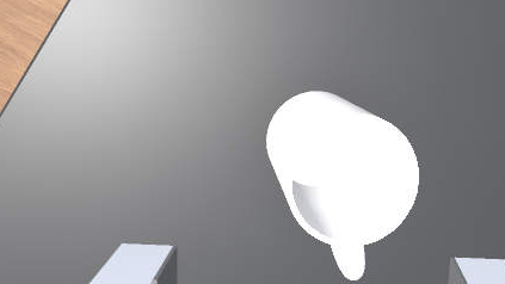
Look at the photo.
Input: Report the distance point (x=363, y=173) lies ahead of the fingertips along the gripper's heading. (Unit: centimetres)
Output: 22.2 centimetres.
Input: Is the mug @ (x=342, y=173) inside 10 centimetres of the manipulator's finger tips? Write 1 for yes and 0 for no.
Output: 0
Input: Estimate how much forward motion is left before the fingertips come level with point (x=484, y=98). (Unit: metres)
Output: 0.273 metres from the fingertips.
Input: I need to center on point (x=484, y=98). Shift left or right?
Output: right
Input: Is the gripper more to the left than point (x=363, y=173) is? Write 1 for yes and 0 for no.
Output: 1
